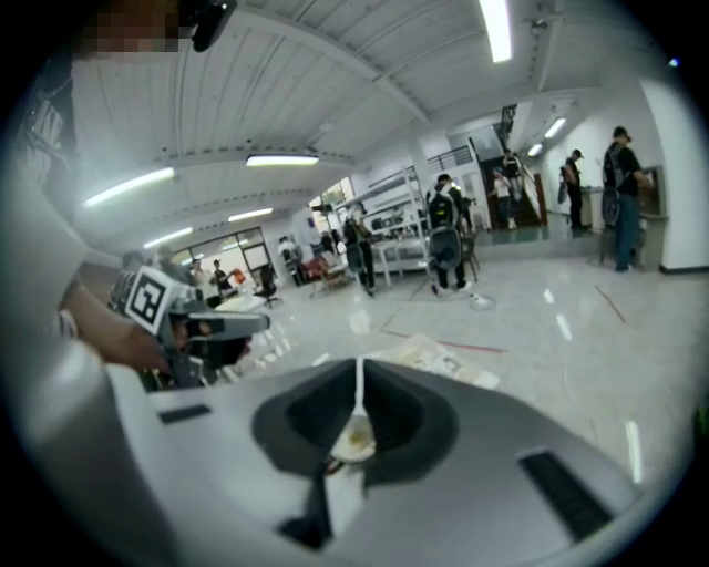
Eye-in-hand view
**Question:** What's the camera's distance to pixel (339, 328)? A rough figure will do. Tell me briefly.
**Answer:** Looking through the camera, pixel (339, 328) is about 7 ft away.

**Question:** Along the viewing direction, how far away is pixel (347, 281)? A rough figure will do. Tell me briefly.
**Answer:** Looking through the camera, pixel (347, 281) is about 14 ft away.

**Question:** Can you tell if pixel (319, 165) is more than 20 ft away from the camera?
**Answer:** Nope.

